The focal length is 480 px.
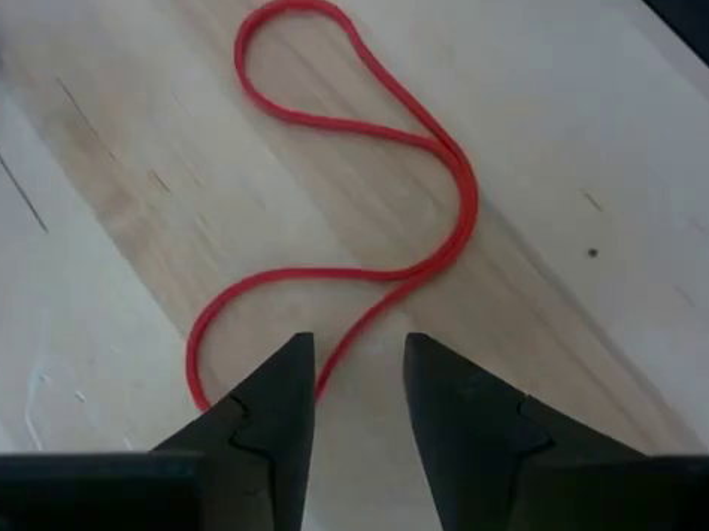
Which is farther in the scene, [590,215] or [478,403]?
[590,215]

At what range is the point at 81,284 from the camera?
11.1 cm

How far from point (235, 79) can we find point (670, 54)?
0.355 ft

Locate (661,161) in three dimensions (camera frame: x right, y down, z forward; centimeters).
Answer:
(7.3, -2.5, 12.1)

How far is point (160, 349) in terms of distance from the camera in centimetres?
11.0

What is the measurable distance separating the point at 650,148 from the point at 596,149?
13 millimetres

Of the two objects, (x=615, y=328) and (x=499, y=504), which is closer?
(x=499, y=504)

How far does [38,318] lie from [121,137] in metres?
0.049

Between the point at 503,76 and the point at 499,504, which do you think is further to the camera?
the point at 503,76

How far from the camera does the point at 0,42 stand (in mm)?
119

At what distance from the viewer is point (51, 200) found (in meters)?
0.114

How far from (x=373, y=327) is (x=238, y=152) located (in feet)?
0.176

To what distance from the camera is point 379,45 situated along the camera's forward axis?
0.122 m

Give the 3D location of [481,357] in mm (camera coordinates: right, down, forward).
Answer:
(29, 21, 112)

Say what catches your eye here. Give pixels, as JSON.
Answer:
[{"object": "red band", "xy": [469, 196]}]

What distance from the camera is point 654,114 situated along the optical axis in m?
0.122

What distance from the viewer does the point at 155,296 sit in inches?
4.39

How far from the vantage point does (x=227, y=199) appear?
0.379 feet
